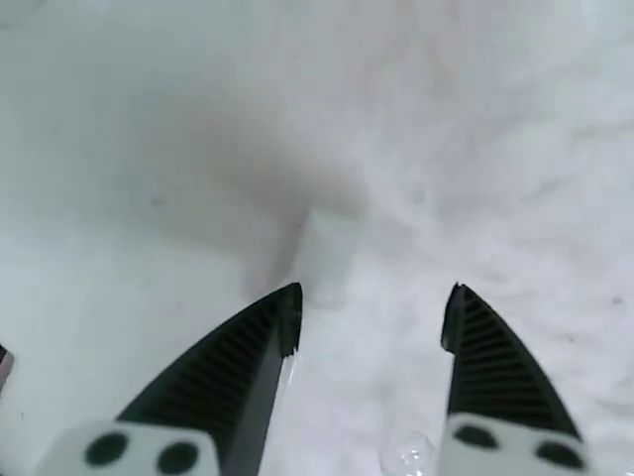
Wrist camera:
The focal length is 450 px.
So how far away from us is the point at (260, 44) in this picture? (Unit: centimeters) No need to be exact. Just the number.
11
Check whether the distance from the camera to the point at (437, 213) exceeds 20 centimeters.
Nope
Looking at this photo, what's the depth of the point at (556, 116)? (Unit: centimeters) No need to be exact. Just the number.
12
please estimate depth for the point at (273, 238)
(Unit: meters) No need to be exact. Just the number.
0.14
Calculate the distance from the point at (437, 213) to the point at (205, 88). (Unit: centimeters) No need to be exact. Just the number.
7
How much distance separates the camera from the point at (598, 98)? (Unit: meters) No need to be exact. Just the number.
0.12
